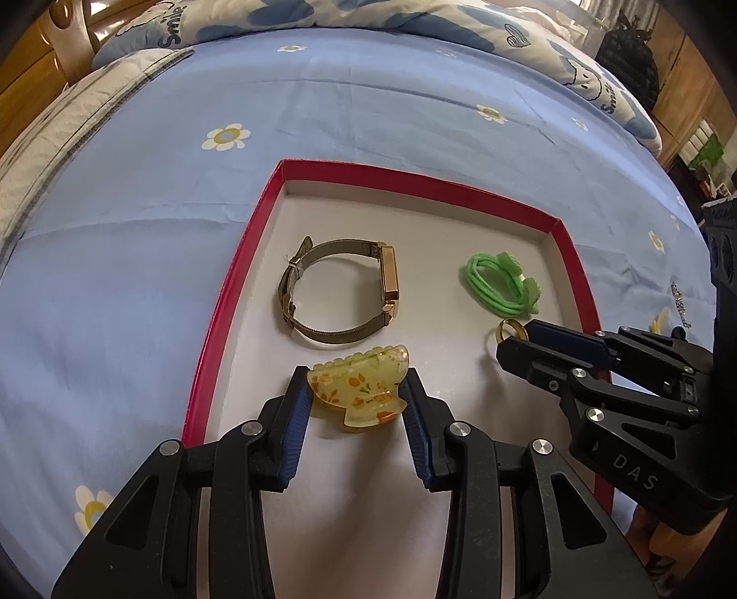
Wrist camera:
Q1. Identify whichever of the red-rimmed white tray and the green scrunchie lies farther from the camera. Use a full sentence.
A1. Of the red-rimmed white tray and the green scrunchie, the one farther from the camera is the green scrunchie.

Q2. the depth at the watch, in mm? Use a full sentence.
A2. The depth of the watch is 150 mm.

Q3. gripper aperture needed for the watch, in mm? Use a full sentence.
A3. The real-world width of the watch is close to 60 mm.

